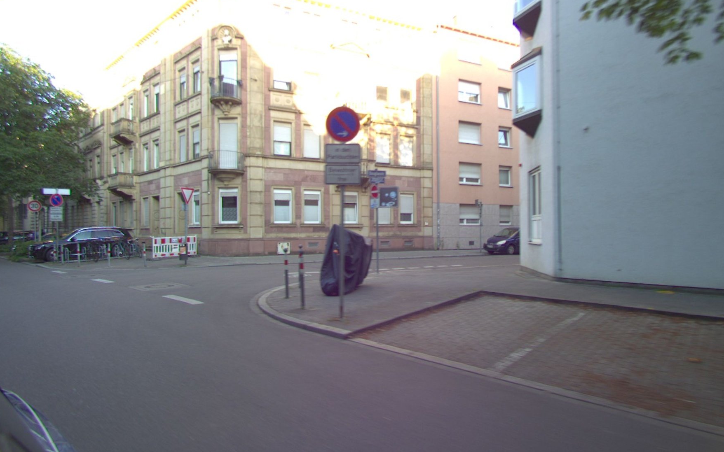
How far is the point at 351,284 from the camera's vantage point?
29.7 ft

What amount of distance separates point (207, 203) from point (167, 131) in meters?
6.64

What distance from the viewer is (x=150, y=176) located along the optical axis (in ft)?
88.3

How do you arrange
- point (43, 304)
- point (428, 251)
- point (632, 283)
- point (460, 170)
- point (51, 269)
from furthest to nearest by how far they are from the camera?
point (460, 170)
point (428, 251)
point (51, 269)
point (632, 283)
point (43, 304)

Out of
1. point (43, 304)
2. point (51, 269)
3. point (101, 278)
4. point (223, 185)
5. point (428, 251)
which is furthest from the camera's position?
point (428, 251)

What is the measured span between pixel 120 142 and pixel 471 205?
24919 mm

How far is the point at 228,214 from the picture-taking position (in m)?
21.4

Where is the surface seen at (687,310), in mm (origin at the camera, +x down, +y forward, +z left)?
(1320, 6573, -5249)

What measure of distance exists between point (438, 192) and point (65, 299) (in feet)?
69.3

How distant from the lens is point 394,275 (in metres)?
13.0

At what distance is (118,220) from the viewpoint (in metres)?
30.9

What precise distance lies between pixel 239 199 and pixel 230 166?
69.8 inches

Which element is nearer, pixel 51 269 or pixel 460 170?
pixel 51 269

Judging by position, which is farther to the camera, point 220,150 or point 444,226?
point 444,226

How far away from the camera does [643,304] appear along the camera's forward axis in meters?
6.99

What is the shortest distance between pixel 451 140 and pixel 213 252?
16147 mm

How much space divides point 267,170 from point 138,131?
12.6 metres

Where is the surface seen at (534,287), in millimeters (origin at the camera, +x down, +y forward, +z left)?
(1331, 9088, -3841)

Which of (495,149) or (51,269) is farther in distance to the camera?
(495,149)

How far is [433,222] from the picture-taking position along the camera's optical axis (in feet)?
86.2

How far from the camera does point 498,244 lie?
951 inches

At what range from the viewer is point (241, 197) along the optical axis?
2123 centimetres

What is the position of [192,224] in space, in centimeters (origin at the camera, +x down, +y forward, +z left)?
(-11, 2319, 951)
